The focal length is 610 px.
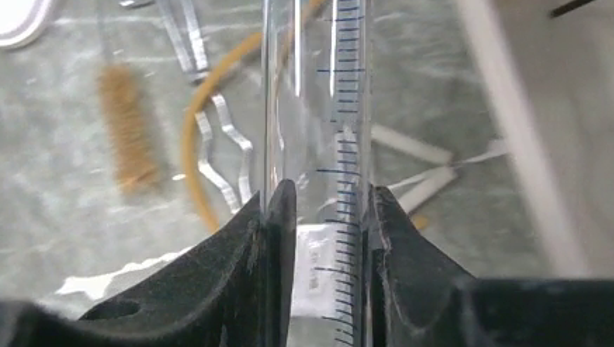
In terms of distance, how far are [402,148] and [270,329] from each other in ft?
0.937

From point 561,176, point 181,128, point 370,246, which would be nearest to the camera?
point 370,246

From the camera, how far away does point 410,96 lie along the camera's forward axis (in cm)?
39.6

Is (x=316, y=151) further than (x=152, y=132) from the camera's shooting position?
No

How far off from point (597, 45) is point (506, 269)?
15.4cm

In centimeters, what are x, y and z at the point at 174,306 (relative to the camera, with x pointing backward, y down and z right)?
(-7.9, 1.6, -1.6)

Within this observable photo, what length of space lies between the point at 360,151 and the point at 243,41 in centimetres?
32.2

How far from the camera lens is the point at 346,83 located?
0.366 ft

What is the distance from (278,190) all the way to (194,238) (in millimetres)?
313

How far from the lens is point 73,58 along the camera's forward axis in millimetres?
444

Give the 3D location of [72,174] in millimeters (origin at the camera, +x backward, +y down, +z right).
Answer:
(-441, 0, -163)

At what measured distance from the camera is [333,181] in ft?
0.379

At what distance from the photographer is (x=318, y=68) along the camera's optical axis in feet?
0.366

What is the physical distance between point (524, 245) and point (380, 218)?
0.966 feet

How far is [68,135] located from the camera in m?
0.442

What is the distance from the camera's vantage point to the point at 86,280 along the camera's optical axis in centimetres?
43.6

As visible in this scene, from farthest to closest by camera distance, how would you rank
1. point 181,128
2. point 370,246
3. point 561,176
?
1. point 181,128
2. point 561,176
3. point 370,246

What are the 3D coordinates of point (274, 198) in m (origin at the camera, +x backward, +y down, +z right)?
(-0.119, 0.005, -0.006)

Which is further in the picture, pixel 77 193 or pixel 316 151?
pixel 77 193

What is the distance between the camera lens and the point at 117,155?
41.7 centimetres

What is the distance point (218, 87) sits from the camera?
42.2cm

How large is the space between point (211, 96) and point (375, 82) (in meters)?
0.114

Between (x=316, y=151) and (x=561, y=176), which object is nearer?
(x=316, y=151)
